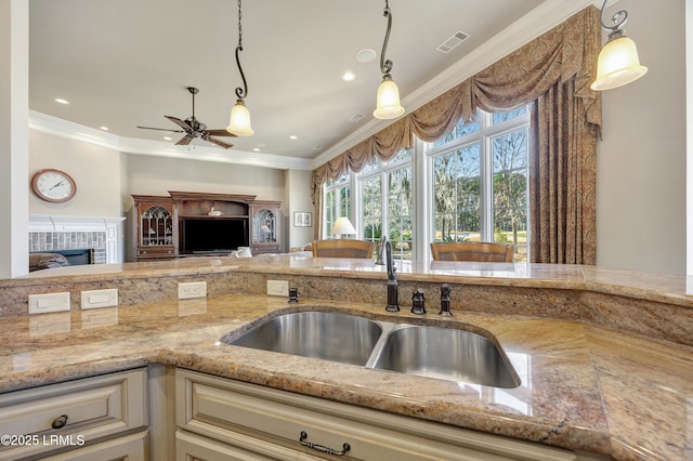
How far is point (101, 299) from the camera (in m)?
1.199
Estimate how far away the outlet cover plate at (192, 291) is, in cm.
137.8
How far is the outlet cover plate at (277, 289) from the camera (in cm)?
140.0
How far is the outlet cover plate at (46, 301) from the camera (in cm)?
113.2
